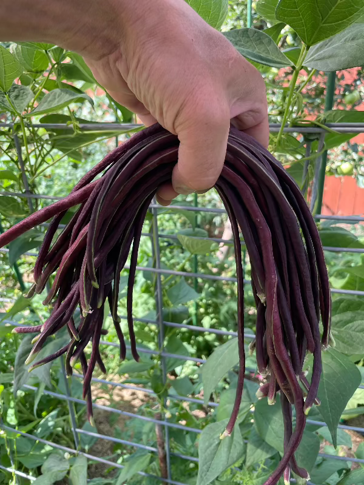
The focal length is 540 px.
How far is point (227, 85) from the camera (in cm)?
50.7
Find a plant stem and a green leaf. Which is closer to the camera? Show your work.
Plant stem: pixel (291, 92), depth ≈ 62.3 cm
Green leaf: pixel (276, 433), depth ≈ 72.9 cm
Compare the depths: 62.3 < 72.9
Answer: plant stem
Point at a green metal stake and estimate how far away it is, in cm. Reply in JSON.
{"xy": [324, 154], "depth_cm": 72.2}
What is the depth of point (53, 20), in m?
0.490
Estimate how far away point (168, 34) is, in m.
0.479
